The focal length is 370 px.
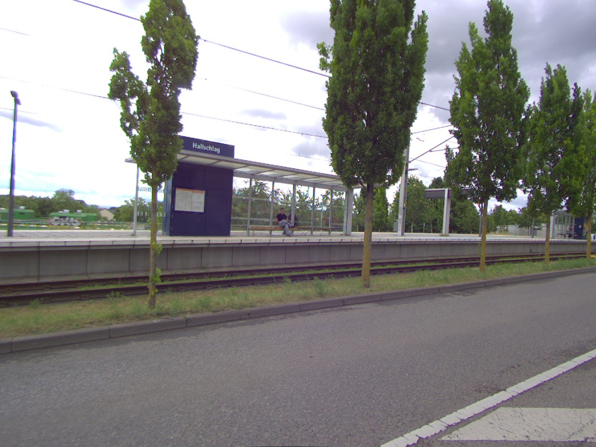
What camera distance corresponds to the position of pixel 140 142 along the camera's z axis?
6.49 metres

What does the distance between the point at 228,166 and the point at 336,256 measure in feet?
20.1

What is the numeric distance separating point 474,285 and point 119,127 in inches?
339

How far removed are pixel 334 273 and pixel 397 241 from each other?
25.3 ft

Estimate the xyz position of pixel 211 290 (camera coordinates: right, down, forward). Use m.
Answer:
(-2.20, 1.65, 9.29)

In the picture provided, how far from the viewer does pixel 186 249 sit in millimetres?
12718

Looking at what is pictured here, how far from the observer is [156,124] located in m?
6.23

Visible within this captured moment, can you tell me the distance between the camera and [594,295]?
8.30 meters

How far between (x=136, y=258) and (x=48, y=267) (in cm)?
238

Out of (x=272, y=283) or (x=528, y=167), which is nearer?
(x=272, y=283)

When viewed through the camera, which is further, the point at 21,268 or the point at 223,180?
the point at 223,180

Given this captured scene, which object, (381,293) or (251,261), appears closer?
(381,293)

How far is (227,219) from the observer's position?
49.8 feet

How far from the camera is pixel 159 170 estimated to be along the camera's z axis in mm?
6586

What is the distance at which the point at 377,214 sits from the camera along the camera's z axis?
43.1 m

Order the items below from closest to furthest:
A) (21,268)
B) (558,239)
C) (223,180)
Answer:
(21,268), (223,180), (558,239)

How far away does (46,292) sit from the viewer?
801 cm

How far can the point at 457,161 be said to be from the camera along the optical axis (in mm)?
12802

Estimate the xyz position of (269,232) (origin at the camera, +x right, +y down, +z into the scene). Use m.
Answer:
(-1.28, 0.37, 16.40)

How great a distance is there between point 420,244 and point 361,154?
1278 centimetres

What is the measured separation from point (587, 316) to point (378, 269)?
7.94m

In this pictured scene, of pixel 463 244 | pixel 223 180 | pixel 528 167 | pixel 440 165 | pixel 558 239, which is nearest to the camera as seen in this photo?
pixel 440 165

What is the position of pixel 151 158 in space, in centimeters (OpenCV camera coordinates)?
(-261, -112, 648)
